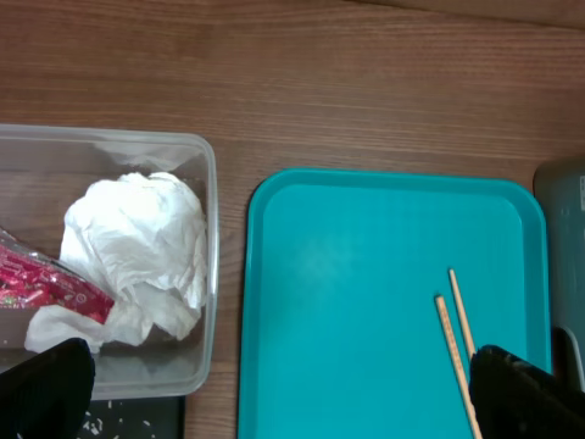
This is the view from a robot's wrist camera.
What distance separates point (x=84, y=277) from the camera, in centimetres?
approximately 34.1 cm
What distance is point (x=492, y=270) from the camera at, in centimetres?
approximately 41.3 cm
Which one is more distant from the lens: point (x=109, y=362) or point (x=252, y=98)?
point (x=252, y=98)
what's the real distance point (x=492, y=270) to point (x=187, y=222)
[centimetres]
approximately 31.3 cm
